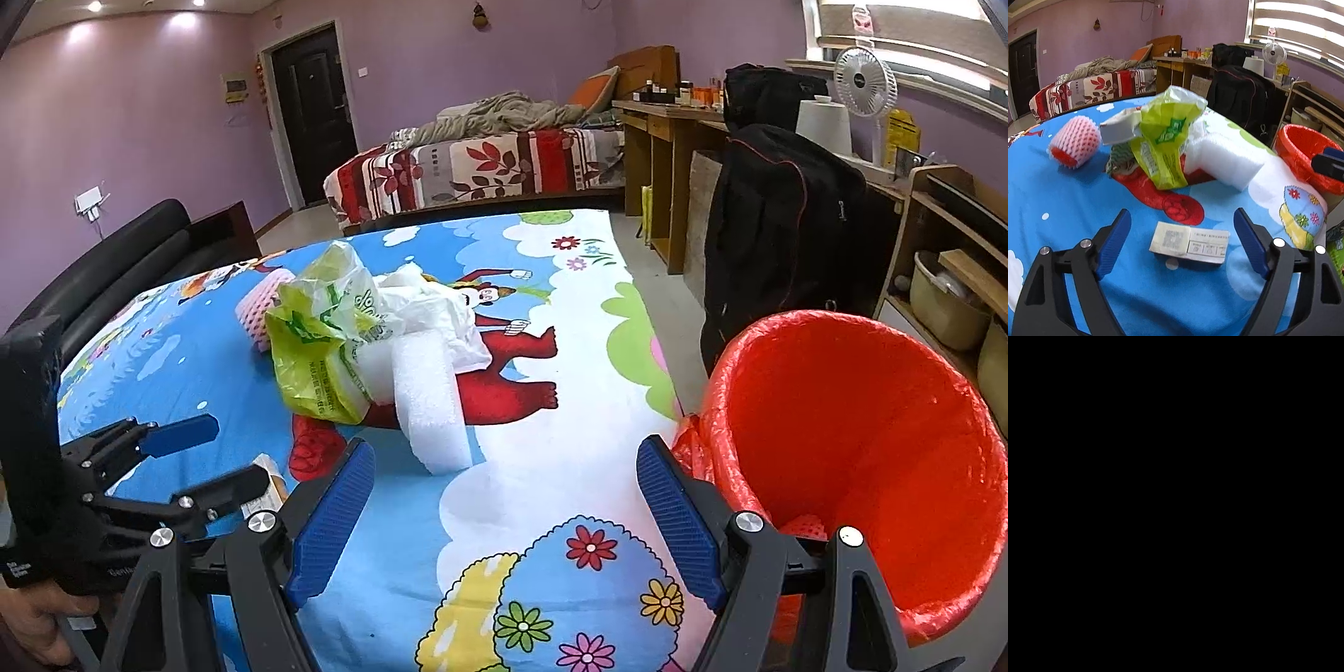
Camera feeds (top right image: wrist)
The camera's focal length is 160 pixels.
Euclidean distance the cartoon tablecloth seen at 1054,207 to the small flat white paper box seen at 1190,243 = 182 millimetres.
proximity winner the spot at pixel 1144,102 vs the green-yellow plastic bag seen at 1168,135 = The green-yellow plastic bag seen at 1168,135.
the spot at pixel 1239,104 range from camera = 794 millimetres.
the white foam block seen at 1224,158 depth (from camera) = 191 millimetres.
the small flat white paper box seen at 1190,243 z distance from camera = 126 millimetres.
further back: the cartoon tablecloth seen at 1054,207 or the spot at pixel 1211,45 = The spot at pixel 1211,45.
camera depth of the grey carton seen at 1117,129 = 186 millimetres.
